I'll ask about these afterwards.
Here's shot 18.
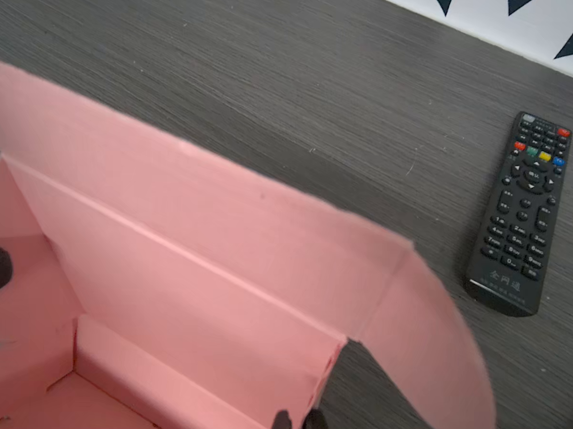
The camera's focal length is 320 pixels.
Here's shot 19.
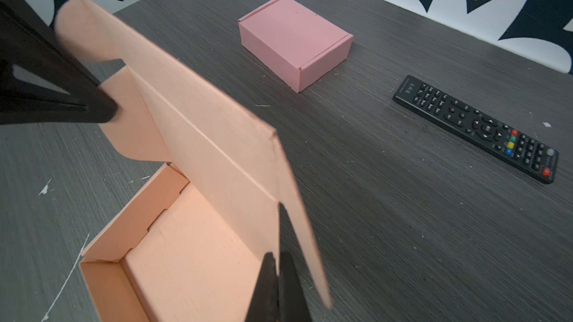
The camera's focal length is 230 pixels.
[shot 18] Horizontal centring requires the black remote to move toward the left.
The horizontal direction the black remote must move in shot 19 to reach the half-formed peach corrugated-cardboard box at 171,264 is left.
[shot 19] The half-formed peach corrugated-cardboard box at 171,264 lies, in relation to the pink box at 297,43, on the left side of it in the image.
